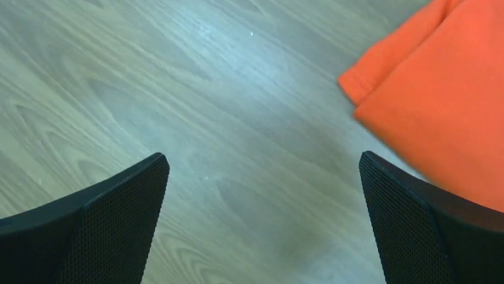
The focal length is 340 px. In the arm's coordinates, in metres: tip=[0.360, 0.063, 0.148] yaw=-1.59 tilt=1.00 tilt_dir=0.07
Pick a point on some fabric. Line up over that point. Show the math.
Fabric: pixel (449, 90)
Spot straight below the gripper: (292, 158)
Gap right in the image ≈ 0.113 m
Gap up in the image ≈ 0.044 m
Image right, in the arm's axes = (cos(yaw), sin(yaw)) = (cos(-1.59), sin(-1.59)) = (-0.019, -1.000)
Image up, in the arm's axes = (-sin(yaw), cos(yaw)) = (1.000, -0.019)
Move = gap right × image right + gap up × image up = 0.113 × (-0.019, -1.000) + 0.044 × (1.000, -0.019) = (0.042, -0.114) m
Target = tip + move = (0.360, 0.063) + (0.042, -0.114) = (0.402, -0.051) m
Length of the move = √(0.042² + (-0.114)²) = 0.121 m
Lined up before the move (within 0.02 m)? 0.121 ≥ 0.02, so no
